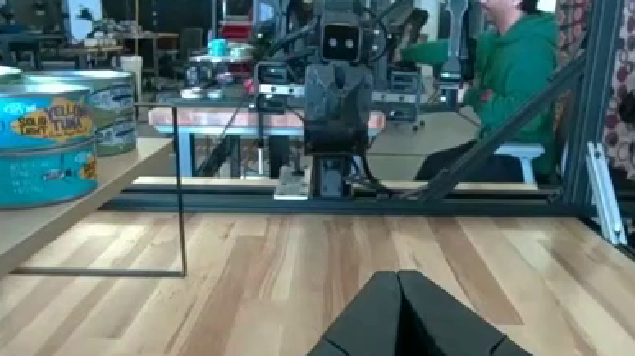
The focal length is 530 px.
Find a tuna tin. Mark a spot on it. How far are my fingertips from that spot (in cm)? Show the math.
Where the fingertips would meet: pixel (402, 297), depth ≈ 11.0 cm
Tuna tin: pixel (30, 178), depth ≈ 31.3 cm
Ahead = object depth − fingertip depth = 31.3 − 11.0 = 20.3 cm
Right of the fingertips ≈ -20.1 cm
Down from the fingertips ≈ -3.5 cm
Distance = √(ahead² + right² + down²) = √(20.3² + (-20.1)² + (-3.5)²) = 28.8 cm
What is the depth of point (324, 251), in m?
0.636
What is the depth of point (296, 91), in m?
0.589
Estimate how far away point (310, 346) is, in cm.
44.3
